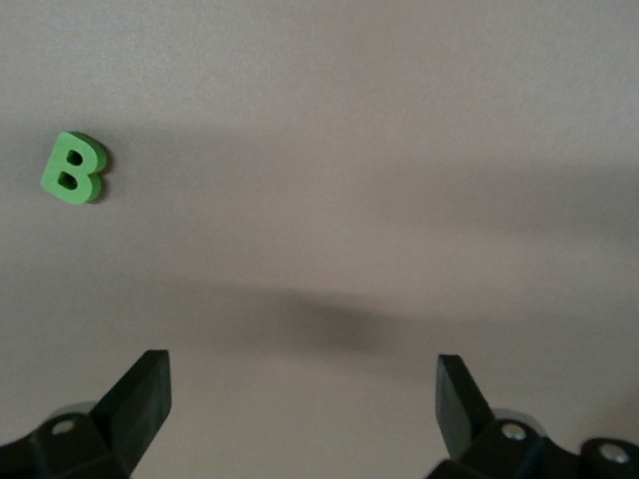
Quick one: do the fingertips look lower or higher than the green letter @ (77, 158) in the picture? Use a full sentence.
The fingertips are lower in the picture.

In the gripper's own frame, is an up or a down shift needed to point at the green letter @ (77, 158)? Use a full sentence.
To aim directly at the green letter @ (77, 158), the end effector must shift, in its own frame, up.

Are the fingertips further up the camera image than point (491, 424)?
Yes.

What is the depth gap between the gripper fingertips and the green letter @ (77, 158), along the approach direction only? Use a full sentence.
The forward distance from the fingertips along the gripper's axis to the green letter @ (77, 158) is 5.8 cm.

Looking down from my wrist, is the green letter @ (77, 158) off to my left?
Yes.

